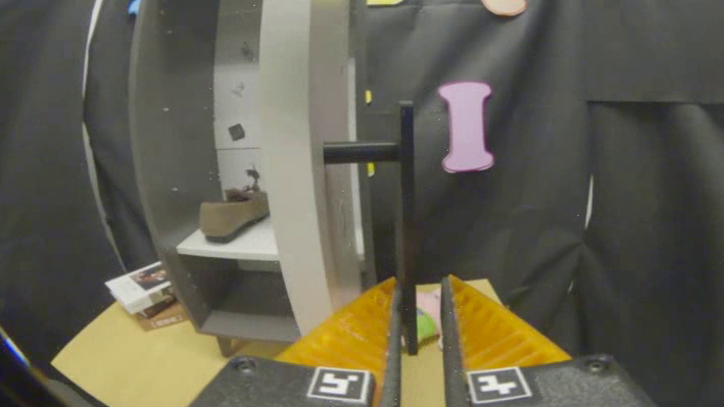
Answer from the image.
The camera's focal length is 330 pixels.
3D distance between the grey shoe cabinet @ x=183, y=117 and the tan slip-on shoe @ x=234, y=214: 25.7 centimeters
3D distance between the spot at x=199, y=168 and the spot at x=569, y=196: 113.7 centimeters
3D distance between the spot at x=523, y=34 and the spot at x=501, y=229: 77.8 centimeters
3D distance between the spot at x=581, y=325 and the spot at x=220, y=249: 131.8 centimeters
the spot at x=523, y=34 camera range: 82.9 centimeters
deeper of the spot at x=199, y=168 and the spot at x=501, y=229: The spot at x=501, y=229
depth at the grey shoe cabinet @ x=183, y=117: 59.9 centimeters
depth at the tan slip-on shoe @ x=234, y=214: 61.6 centimeters
